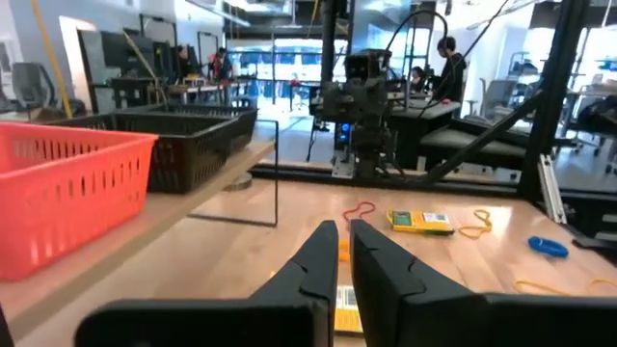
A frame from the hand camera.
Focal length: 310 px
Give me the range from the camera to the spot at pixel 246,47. Estimated at 4.40 m.
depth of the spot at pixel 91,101 Close to 4.41 m.
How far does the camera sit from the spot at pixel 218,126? I'd say 0.30 m.
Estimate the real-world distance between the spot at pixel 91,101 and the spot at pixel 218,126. That's roughly 5.22 m.
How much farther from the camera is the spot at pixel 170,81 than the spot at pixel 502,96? By about 0.86 m.
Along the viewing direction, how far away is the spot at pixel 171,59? The spot at pixel 171,59 sits about 4.53 m away.
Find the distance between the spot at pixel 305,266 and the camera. Depth: 0.07 m.
